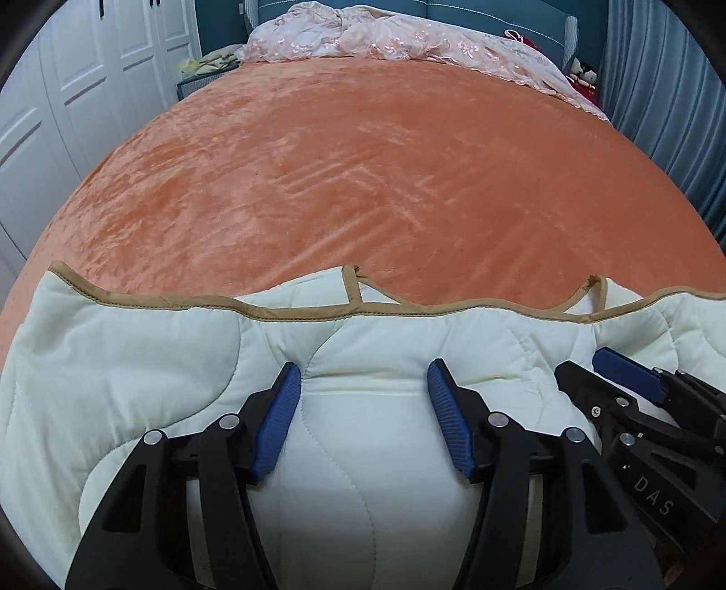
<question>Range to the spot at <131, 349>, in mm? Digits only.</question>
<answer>105</answer>
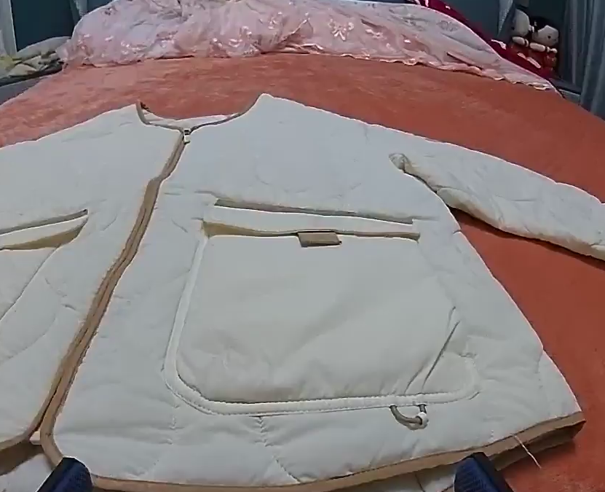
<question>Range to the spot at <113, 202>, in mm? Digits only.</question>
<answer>366</answer>
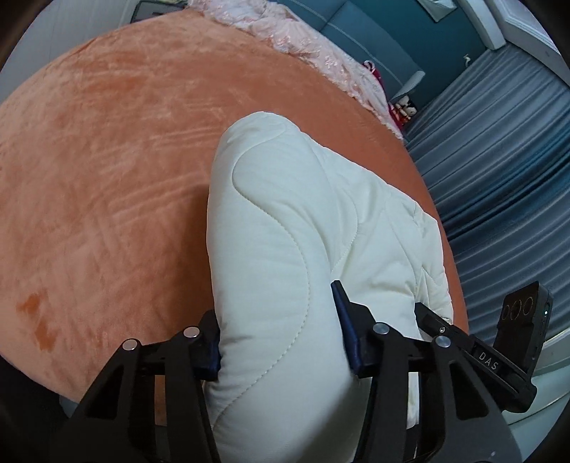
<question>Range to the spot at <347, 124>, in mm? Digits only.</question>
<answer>768</answer>
